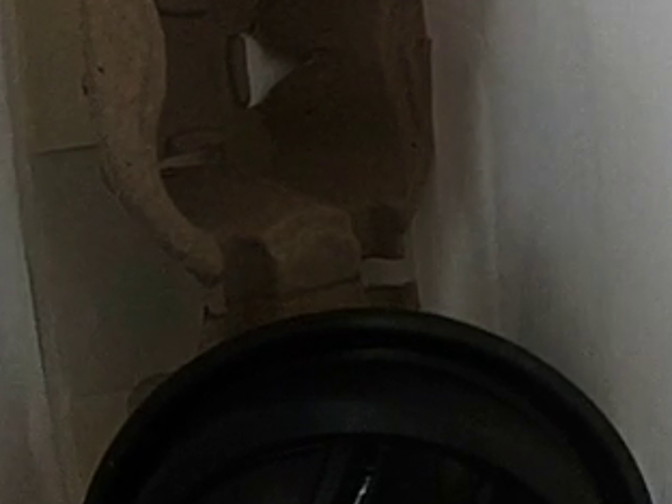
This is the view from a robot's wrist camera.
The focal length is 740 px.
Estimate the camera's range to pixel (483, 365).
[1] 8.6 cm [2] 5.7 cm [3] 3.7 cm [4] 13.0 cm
1
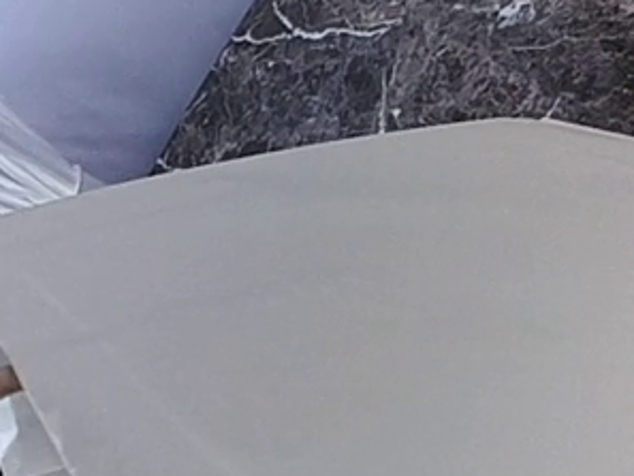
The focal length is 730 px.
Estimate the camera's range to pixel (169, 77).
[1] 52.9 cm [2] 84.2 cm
2
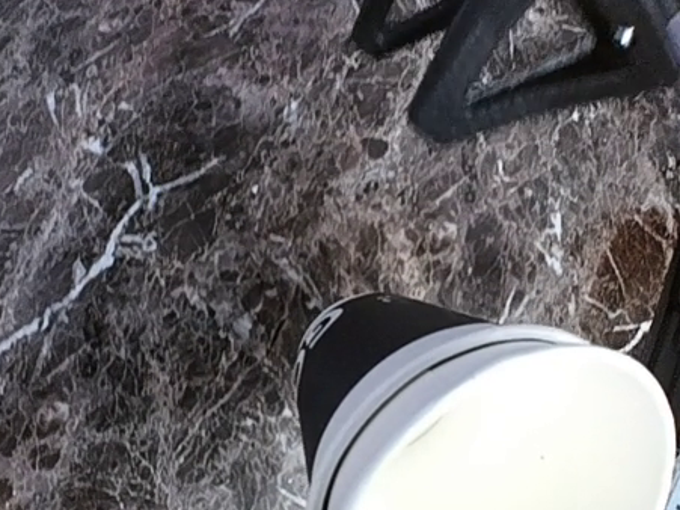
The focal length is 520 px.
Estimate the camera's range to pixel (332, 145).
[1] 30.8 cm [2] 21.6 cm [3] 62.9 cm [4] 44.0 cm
1
